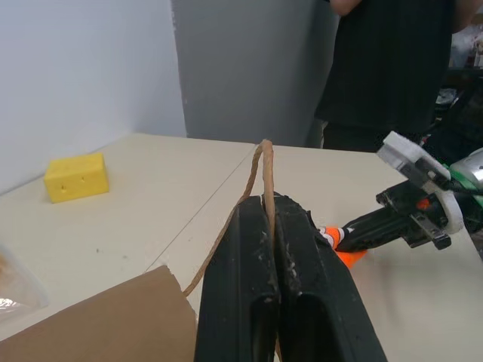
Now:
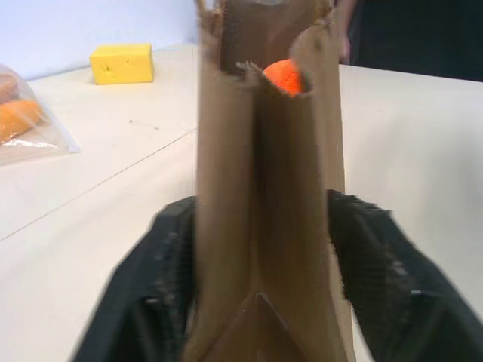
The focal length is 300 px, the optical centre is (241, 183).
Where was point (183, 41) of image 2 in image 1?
[132, 131]
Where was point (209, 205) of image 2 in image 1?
moved
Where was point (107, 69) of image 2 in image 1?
[62, 187]
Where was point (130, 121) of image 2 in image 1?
[97, 251]
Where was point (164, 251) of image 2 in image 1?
on the gripper
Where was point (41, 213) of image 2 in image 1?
out of view
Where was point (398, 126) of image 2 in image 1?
[341, 216]
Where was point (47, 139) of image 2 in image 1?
[13, 292]
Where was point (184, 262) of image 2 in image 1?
on the gripper
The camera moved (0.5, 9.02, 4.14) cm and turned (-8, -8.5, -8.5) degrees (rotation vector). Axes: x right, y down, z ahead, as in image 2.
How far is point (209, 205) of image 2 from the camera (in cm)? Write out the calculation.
Same point in image 1: it moved, so can't triangulate
Estimated depth ≈ 7.3 cm
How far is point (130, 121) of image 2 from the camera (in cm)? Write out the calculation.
Same point in image 1: (97, 251)
Lens distortion: small
With the camera's turn undone = (97, 251) rotated by (8, 8.5, 8.5) degrees = (146, 188)
Shift in y = 188 - 121 = 67 px
Pixels from centre = 188 - 183 = 5 px
Depth = (focal length × move down - pixels from centre × move ahead) / shift = (300 × 9.02 - 5 × 4.14) / 67 = (2706 - 20.7) / 67 = 2685.3 / 67 = 40.1 cm
